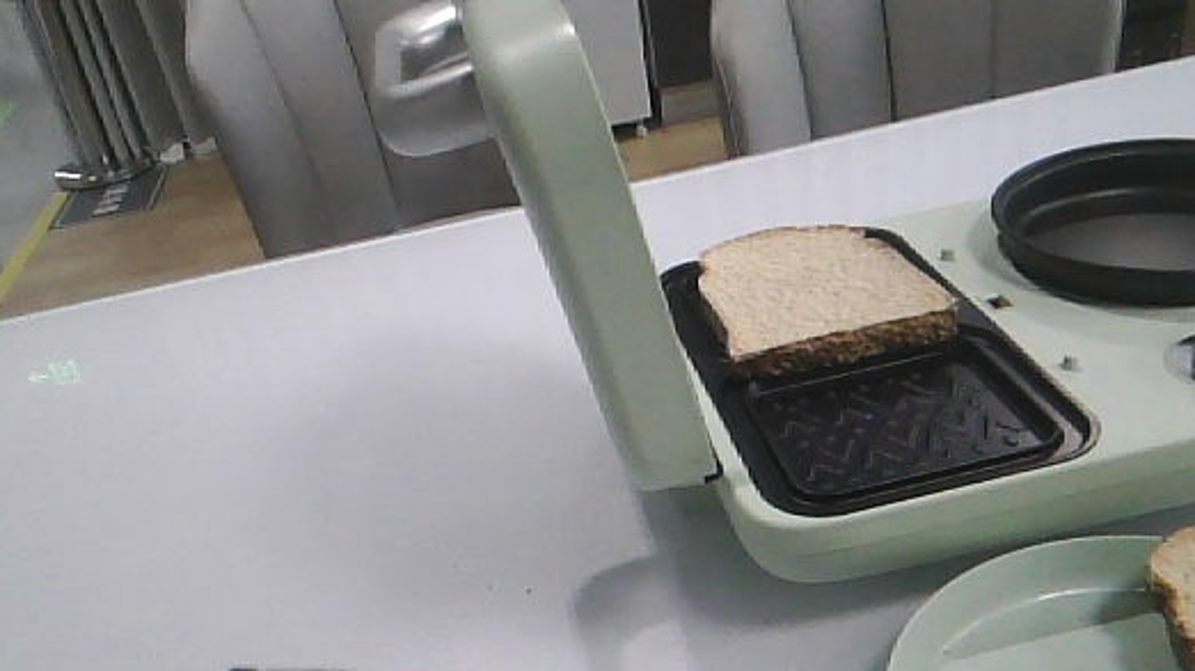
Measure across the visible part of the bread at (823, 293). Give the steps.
Real span ~ 10.6 cm
Opposite edges: (707, 312), (929, 277)
Apparent span = sqrt((929 - 707)**2 + (312 - 277)**2) = 225 px
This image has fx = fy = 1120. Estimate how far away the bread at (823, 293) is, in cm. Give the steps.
Depth = focal length * real span / apparent span = 1120 * 10.6 / 225 = 52.8 cm
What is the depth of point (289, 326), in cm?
77.4
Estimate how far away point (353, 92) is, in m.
1.608
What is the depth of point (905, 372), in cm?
50.5
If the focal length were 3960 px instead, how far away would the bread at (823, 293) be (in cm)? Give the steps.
Depth = focal length * real span / apparent span = 3960 * 10.6 / 225 = 186.6 cm
